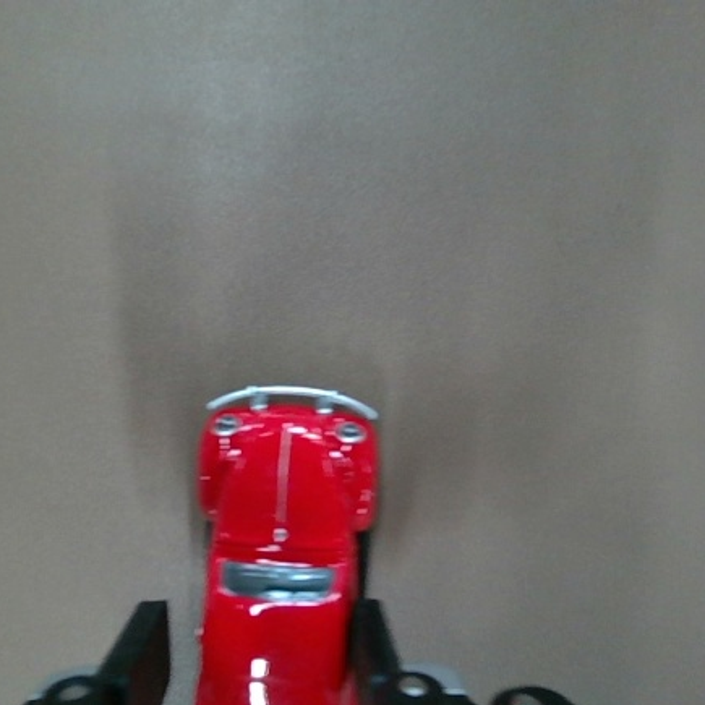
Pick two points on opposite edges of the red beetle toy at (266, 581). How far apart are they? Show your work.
True size ≈ 3.5 cm
Endpoints: (206, 580), (359, 584)
Size in the image = √((359 − 206)² + (584 − 580)²) = 153 px
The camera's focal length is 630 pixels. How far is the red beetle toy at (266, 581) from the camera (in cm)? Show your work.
Depth = focal length × true size / size in the image = 630 × 3.5 / 153 = 14.4 cm
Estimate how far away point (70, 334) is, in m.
0.172
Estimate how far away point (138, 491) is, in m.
0.178
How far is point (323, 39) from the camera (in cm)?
15.9
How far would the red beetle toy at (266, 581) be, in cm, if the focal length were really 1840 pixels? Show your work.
Depth = focal length × true size / size in the image = 1840 × 3.5 / 153 = 42.1 cm
